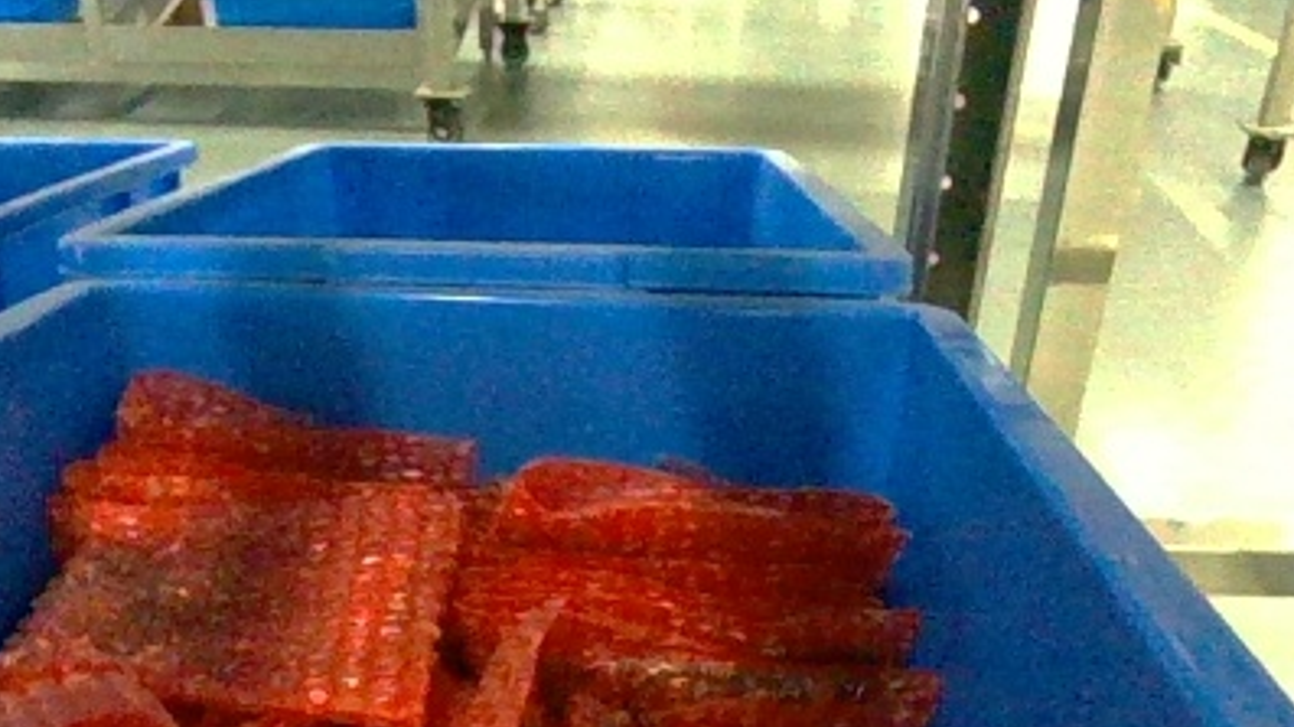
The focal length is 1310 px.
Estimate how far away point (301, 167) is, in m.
0.875
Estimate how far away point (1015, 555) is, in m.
0.336
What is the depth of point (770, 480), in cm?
52.6
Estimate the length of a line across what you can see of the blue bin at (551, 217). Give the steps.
Physical size ≈ 35.2 cm
Endpoints: (132, 209), (869, 224)
Apparent size = sqrt((869 - 132)^2 + (224 - 209)^2) = 737 px
